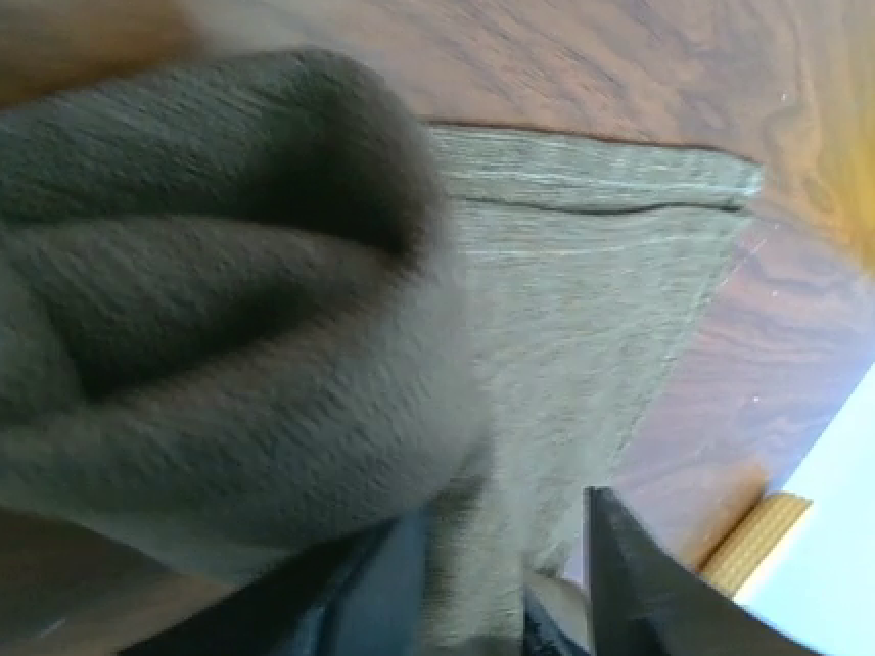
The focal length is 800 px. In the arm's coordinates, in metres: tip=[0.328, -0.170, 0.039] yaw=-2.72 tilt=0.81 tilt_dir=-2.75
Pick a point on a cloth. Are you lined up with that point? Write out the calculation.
Cloth: pixel (174, 328)
Going straight down, the gripper lands at: (485, 484)
Offset right in the picture ≈ -0.036 m
Offset up in the picture ≈ 0.066 m
Picture right, in the arm's axes = (cos(yaw), sin(yaw)) = (cos(-2.72), sin(-2.72)) = (-0.912, -0.409)
Picture up, in the arm's axes = (-sin(yaw), cos(yaw)) = (0.409, -0.912)
Move = offset right × picture right + offset up × picture up = -0.036 × (-0.912, -0.409) + 0.066 × (0.409, -0.912) = (0.060, -0.045) m
Target = tip + move = (0.328, -0.170) + (0.060, -0.045) = (0.388, -0.215) m
Length of the move = √(0.060² + (-0.045)²) = 0.075 m
Lined up (within 0.02 m)? 0.075 ≥ 0.02, so no
